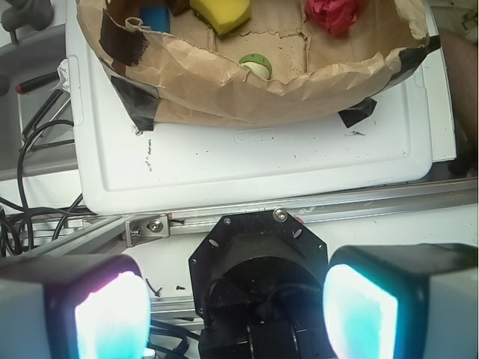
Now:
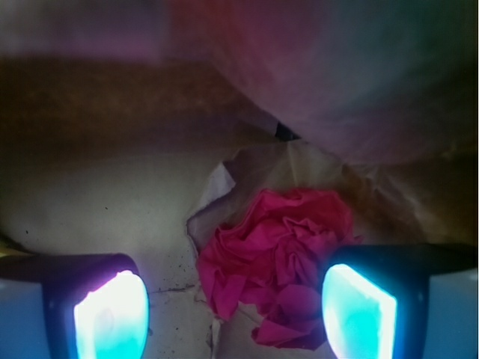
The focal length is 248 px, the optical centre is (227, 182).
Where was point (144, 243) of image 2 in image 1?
[283, 17]
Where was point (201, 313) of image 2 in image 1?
[303, 44]
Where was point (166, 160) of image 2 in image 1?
out of view
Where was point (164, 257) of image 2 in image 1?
[290, 22]
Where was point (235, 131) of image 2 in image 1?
out of view
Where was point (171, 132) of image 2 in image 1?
out of view
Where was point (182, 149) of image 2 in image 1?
out of view
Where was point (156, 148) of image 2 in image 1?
out of view
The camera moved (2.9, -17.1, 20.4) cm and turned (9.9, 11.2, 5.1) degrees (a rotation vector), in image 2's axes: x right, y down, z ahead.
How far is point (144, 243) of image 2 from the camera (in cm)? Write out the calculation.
Match in image 1: (283, 17)
Lens distortion: too large to triangulate
Depth by eye ~ 10.8 cm
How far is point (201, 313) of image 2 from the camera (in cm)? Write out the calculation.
Match in image 1: (303, 44)
Lens distortion: too large to triangulate
Depth by eye ~ 10.8 cm
